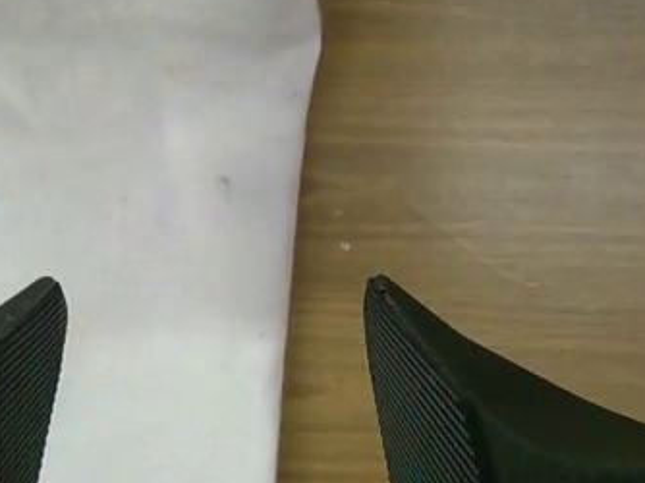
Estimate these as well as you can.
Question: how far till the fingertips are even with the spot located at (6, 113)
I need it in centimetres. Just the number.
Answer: 7.1

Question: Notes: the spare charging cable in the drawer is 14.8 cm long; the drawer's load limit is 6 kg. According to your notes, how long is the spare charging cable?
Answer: The spare charging cable is 14.8 cm long.

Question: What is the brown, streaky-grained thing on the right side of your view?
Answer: A wood-grain surface

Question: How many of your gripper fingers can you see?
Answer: Two

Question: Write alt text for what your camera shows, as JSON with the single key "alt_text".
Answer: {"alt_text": "Close-up from above of white fabric lying on a brown wood-grain surface, with two dark ridged gripper fingers at the lower edges."}

